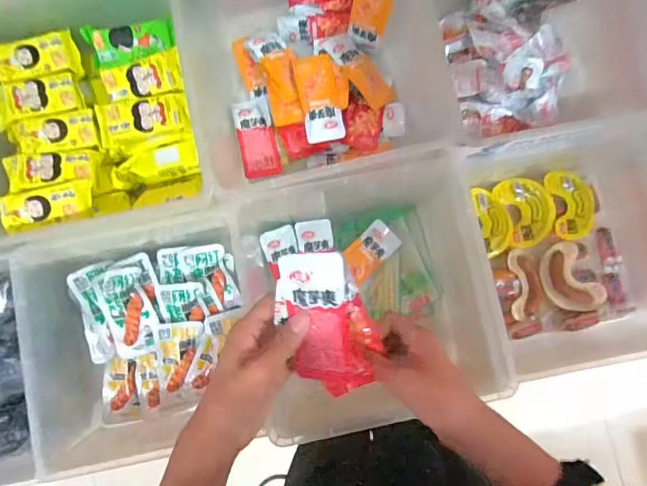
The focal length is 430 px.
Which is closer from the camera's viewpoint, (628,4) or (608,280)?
(628,4)

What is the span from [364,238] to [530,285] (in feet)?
0.869

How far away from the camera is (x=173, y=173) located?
0.580m

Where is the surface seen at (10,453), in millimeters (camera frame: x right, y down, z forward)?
(-409, 275, 558)

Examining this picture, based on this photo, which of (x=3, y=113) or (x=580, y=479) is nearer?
(x=580, y=479)

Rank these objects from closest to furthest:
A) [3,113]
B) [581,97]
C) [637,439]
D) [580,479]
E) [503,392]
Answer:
1. [580,479]
2. [503,392]
3. [3,113]
4. [581,97]
5. [637,439]

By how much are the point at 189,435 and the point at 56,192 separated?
1.138 feet

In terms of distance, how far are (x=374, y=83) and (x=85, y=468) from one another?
65.4cm

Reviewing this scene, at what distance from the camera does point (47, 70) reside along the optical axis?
1.758ft

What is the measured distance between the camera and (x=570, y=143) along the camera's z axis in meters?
0.553

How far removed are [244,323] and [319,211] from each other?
0.295 meters

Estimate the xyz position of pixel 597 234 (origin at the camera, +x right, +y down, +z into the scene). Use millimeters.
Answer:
(418, -13, 652)

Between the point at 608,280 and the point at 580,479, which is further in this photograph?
the point at 608,280

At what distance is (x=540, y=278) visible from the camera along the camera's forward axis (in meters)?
0.650

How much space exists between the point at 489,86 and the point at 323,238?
0.306m

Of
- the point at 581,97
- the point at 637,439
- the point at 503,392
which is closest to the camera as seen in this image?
the point at 503,392

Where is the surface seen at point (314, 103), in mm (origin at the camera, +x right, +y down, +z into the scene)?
(-12, -188, 577)

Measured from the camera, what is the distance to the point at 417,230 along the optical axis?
2.151ft

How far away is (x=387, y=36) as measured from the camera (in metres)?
0.582

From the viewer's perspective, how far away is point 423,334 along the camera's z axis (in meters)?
0.390

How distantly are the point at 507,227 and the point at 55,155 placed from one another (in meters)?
0.624

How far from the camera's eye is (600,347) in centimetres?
67.3

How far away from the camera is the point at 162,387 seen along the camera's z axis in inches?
25.39
